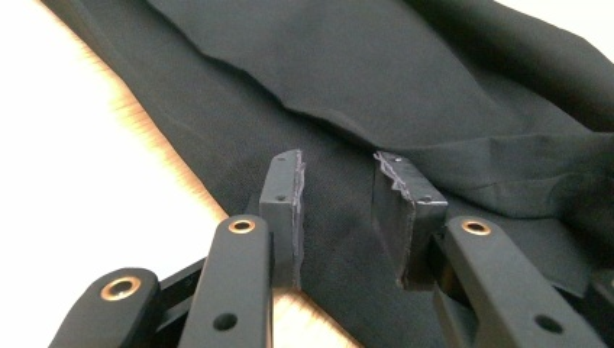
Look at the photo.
Taking depth into account, point 555,16 and point 317,255 are thirty-one centimetres apart.
The range from the camera to point 555,16 is twenty-seven centimetres.
The distance between the lens and point 317,255 is eleven centimetres.
The z-distance from the camera to point 509,250 is six centimetres.
In this image, the depth of point 390,322 is roughly ten centimetres.
